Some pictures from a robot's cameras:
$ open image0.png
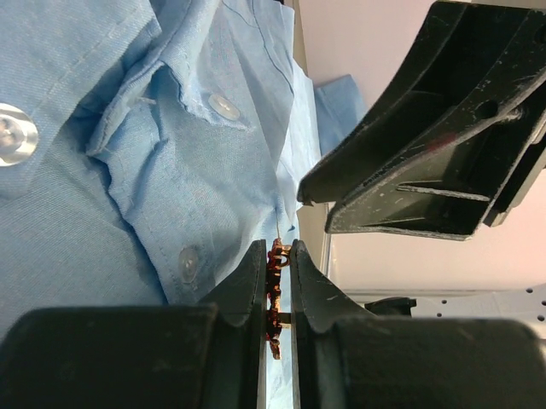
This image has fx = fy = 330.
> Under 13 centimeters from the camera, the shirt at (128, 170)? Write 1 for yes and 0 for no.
1
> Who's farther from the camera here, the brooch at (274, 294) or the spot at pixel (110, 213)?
the brooch at (274, 294)
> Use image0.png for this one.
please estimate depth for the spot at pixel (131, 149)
approximately 10 centimeters
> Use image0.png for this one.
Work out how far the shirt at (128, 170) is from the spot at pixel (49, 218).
approximately 3 centimeters
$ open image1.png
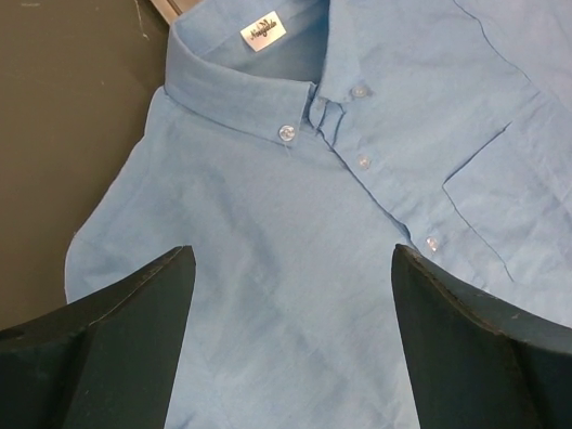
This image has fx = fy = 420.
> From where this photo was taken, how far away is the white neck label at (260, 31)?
approximately 31 centimeters
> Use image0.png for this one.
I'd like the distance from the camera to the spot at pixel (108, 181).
approximately 9 centimeters
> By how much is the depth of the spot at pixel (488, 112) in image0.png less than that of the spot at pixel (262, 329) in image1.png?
16 centimeters
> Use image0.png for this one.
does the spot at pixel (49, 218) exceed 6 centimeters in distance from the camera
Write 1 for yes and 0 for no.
1
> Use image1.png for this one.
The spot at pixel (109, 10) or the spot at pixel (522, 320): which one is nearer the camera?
the spot at pixel (522, 320)
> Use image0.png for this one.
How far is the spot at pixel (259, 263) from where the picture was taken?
approximately 11 centimeters
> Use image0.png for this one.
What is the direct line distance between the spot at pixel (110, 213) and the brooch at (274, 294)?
approximately 6 centimeters
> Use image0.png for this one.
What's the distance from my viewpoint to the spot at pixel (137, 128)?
approximately 10 centimeters
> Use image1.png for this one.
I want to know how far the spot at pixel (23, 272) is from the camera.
approximately 26 centimeters
